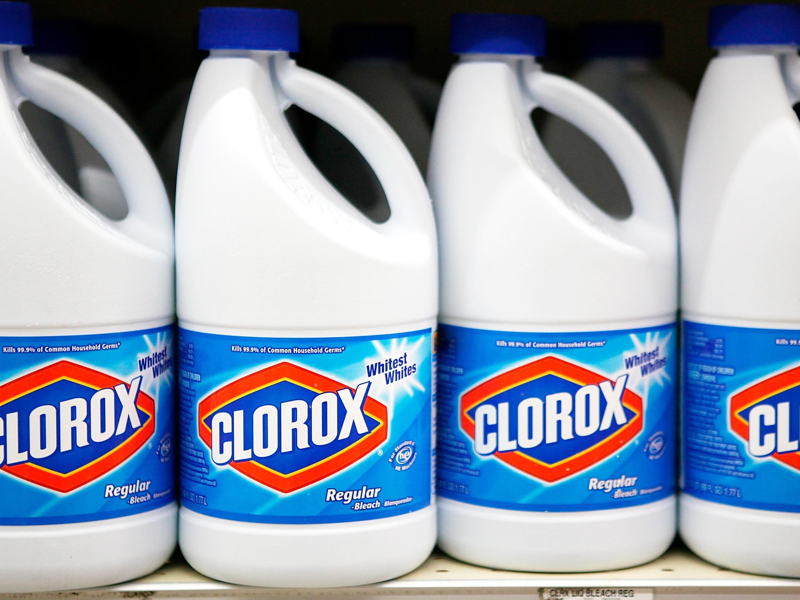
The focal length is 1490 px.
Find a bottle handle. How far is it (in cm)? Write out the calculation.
Pixel: (108, 146)
Edge pixels: (18, 50), (172, 253)
Size in pixels = sqrt((172 - 18)**2 + (253 - 50)**2) = 255 px
Real size ~ 12.0 cm
Depth = focal length * real size / size in pixels = 1490 * 12.0 / 255 = 70.1 cm
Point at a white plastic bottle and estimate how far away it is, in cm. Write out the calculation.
Pixel: (296, 329)
Edge pixels: (266, 12), (321, 585)
Size in pixels = sqrt((321 - 266)**2 + (585 - 12)**2) = 576 px
Real size ~ 26.3 cm
Depth = focal length * real size / size in pixels = 1490 * 26.3 / 576 = 68.0 cm
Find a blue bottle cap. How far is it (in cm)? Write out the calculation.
Pixel: (249, 30)
Edge pixels: (199, 27), (298, 31)
Size in pixels = sqrt((298 - 199)**2 + (31 - 27)**2) = 99 px
Real size ~ 4.5 cm
Depth = focal length * real size / size in pixels = 1490 * 4.5 / 99 = 67.7 cm
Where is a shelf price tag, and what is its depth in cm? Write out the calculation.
Pixel: (597, 593)
Edge pixels: (540, 593), (653, 594)
Size in pixels = sqrt((653 - 540)**2 + (594 - 593)**2) = 113 px
Real size ~ 5.3 cm
Depth = focal length * real size / size in pixels = 1490 * 5.3 / 113 = 69.9 cm
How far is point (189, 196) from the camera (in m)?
0.687
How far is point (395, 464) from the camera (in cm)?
69.3
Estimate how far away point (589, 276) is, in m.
0.700
